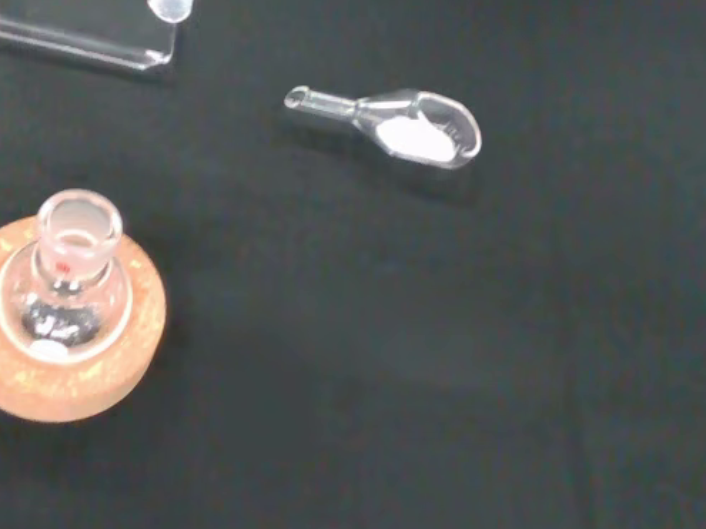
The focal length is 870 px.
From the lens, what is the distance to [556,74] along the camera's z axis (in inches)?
21.00

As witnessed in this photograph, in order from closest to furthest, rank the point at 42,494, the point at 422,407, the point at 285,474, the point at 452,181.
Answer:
the point at 42,494
the point at 285,474
the point at 422,407
the point at 452,181

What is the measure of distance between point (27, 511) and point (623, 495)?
26.7cm

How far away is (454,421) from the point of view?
1.327 feet

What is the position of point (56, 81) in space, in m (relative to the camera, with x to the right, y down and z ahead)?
(-0.140, -0.086, 0.407)

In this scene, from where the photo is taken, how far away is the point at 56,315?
314 mm

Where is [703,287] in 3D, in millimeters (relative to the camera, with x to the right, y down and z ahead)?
(196, 13, 499)

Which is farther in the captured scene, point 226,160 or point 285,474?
point 226,160

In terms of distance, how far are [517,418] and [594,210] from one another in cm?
14.2

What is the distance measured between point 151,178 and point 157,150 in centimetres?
1.6

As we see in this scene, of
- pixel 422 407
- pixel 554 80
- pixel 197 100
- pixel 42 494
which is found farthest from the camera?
pixel 554 80

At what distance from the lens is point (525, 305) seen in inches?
17.66

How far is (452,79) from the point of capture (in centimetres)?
50.1

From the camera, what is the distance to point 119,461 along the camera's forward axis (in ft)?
1.125

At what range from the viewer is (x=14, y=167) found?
1.248ft

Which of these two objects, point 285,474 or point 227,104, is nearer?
point 285,474

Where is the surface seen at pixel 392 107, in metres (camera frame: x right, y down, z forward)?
(0.021, -0.082, 0.455)

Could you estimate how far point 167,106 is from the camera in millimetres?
423

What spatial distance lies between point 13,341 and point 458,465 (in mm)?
199

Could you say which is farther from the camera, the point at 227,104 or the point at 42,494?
the point at 227,104

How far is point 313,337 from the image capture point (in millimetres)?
397

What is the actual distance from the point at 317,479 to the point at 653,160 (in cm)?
29.6
